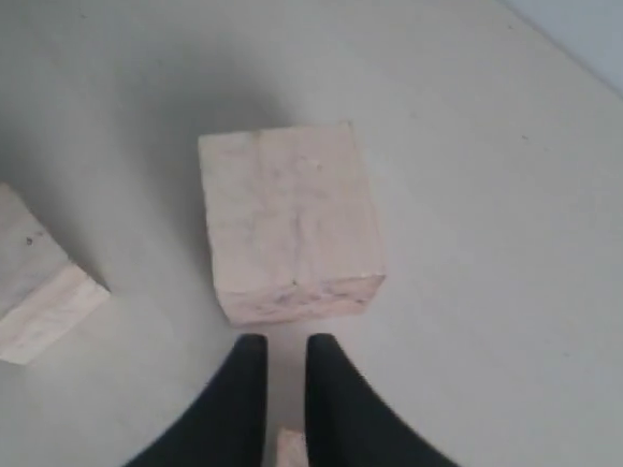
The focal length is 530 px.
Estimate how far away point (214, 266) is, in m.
0.226
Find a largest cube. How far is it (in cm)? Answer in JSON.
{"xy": [291, 236], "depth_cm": 23.0}
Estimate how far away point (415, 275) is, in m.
0.305
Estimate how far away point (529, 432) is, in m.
0.274
